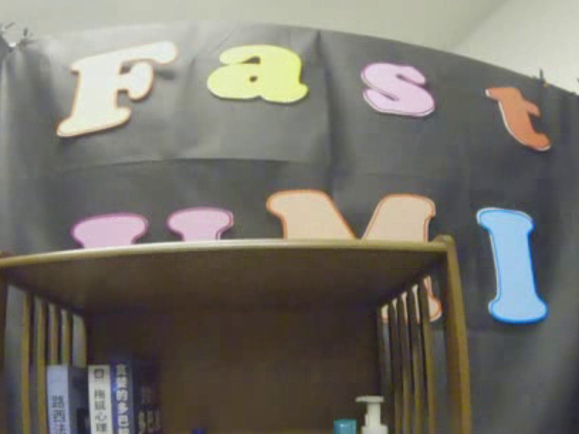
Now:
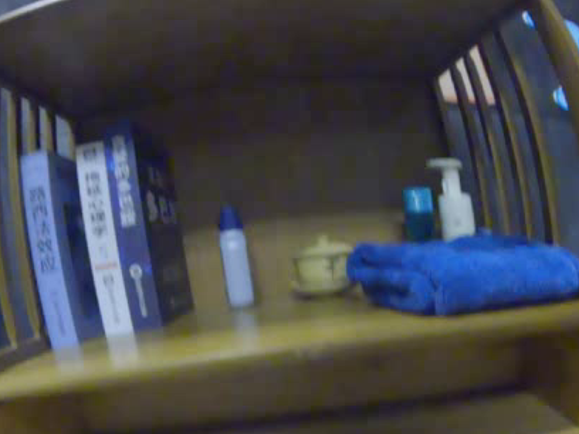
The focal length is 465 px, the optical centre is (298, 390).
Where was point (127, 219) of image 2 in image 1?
[122, 433]
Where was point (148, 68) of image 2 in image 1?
[149, 297]
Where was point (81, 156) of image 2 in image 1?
[92, 374]
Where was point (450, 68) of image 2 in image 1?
[388, 304]
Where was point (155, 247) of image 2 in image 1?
out of view
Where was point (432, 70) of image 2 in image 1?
[375, 302]
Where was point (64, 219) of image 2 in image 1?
[76, 421]
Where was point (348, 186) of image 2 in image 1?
[296, 406]
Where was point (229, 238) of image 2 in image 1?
out of view
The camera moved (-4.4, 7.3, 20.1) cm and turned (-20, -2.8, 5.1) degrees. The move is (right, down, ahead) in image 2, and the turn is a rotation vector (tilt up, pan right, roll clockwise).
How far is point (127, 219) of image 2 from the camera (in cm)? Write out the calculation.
In image 1: (122, 433)
Lens distortion: too large to triangulate
Depth by eye ≈ 43.6 cm
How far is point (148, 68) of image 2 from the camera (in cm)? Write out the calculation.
In image 1: (149, 297)
Lens distortion: too large to triangulate
Depth by eye ≈ 40.9 cm
